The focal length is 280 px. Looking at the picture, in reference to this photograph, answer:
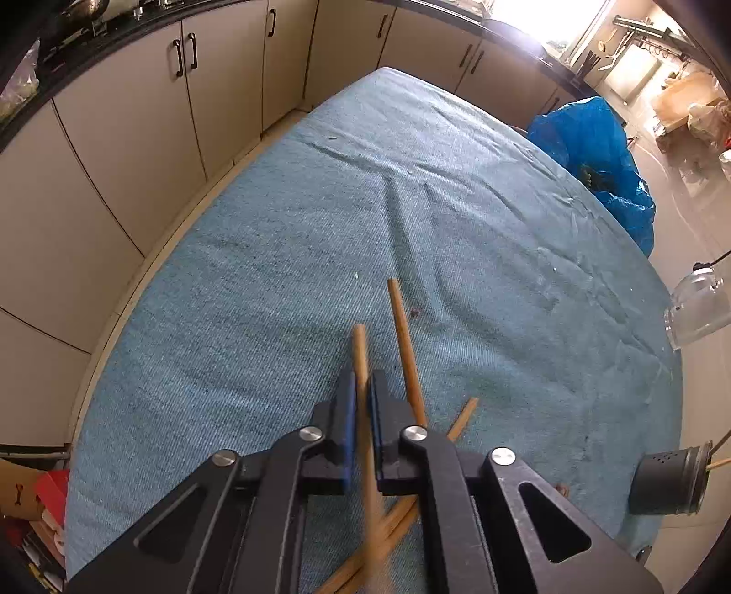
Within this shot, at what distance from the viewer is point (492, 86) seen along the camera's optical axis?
0.82m

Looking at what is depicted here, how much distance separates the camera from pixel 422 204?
0.591 feet

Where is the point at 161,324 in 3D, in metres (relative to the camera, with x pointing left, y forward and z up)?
(0.100, 0.113, -0.009)

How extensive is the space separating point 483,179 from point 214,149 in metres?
1.04

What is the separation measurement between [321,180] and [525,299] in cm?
16.1

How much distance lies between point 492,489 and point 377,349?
0.09 metres

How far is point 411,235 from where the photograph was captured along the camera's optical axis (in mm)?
168

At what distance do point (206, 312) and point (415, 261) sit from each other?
0.12 meters

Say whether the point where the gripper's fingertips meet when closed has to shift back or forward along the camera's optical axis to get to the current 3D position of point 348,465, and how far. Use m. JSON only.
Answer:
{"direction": "back", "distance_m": 0.060}

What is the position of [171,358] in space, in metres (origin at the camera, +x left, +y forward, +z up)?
(0.091, 0.109, -0.025)

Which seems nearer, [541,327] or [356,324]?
[356,324]

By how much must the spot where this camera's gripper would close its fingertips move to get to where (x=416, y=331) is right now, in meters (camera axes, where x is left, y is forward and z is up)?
(-0.028, 0.015, 0.021)

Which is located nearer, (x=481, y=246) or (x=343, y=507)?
(x=343, y=507)

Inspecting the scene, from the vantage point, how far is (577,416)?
15.3cm

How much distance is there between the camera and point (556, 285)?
0.625ft

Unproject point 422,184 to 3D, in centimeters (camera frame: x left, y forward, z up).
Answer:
(-4.4, 18.8, 8.9)

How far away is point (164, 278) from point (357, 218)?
0.12 metres

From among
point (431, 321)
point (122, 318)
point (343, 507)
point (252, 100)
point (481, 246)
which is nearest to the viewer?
point (343, 507)

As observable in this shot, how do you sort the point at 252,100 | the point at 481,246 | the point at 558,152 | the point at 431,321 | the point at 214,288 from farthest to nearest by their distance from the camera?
the point at 252,100, the point at 558,152, the point at 481,246, the point at 431,321, the point at 214,288

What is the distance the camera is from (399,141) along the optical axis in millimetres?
203

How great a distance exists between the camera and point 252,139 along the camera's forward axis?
104.9 cm

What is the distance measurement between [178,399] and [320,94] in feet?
5.16

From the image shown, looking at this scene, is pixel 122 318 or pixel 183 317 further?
pixel 122 318

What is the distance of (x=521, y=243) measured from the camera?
19.5cm

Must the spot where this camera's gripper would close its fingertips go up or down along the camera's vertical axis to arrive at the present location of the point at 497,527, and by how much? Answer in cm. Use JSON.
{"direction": "down", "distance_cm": 1.9}

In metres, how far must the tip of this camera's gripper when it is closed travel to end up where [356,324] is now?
0.03

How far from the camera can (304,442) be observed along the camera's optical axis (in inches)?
2.88
